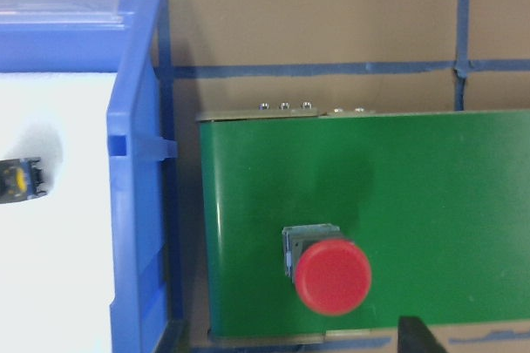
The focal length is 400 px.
Query: Should the TCP slide left or right to align with the blue bin at <57, 31>?
Result: left
Query: What is the remaining forward travel for the fingers to reach the blue bin at <57, 31>?
Result: 11.5cm
Query: Gripper pointing at the red button at <333, 271> with under 4cm of offset from its axis?
Result: yes
Query: Estimate how far from the lens the red button at <333, 271> is.
Result: 20.5cm
Query: What's the image-vertical offset of the blue bin at <57, 31> from the gripper's line in the wrist camera?
Result: up by 14.6cm
